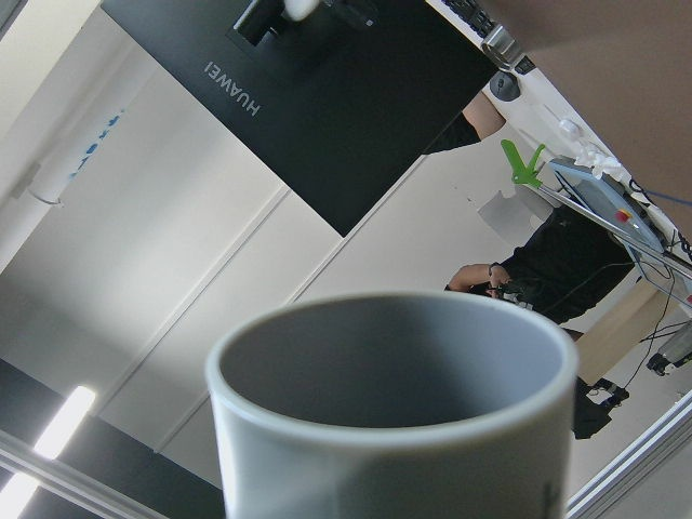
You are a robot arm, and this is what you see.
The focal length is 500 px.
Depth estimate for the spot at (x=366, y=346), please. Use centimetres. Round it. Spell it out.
fifteen centimetres
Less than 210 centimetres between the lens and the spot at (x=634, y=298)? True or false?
true
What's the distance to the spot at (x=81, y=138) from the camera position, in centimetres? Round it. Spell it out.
two hundred six centimetres
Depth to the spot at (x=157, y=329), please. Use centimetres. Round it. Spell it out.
two hundred seventy-seven centimetres
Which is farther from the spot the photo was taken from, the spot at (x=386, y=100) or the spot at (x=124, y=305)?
the spot at (x=124, y=305)
